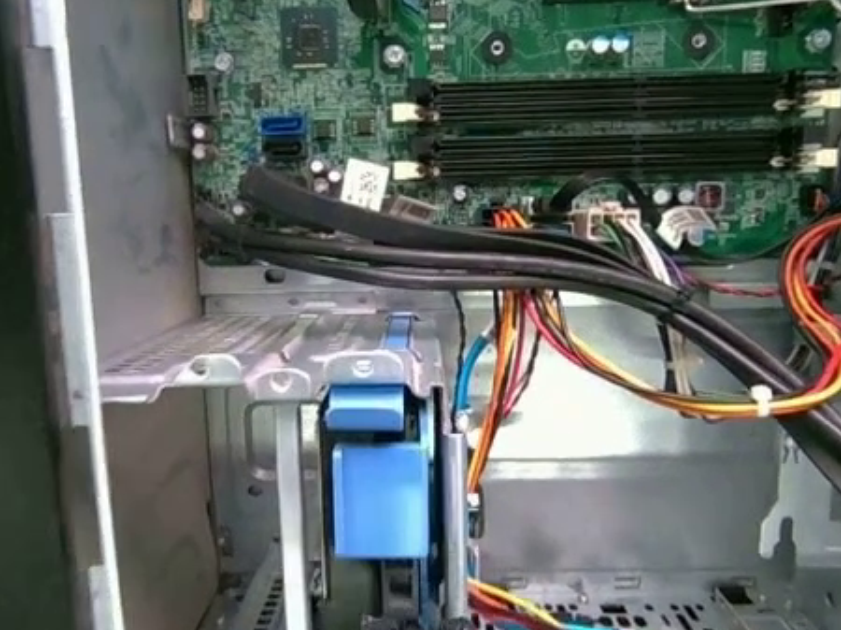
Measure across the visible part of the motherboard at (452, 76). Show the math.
Physical span ≈ 23.7 cm
Endpoints: (189, 76), (836, 76)
Span in the image = 836 - 189 = 647 px
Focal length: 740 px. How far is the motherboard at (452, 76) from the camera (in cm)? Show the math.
Depth = focal length · physical span / span in the image = 740 · 23.7 / 647 = 27.1 cm
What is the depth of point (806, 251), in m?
0.258
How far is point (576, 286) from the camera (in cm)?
23.3
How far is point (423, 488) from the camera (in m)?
0.165
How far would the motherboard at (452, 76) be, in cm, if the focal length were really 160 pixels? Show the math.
Depth = focal length · physical span / span in the image = 160 · 23.7 / 647 = 5.9 cm
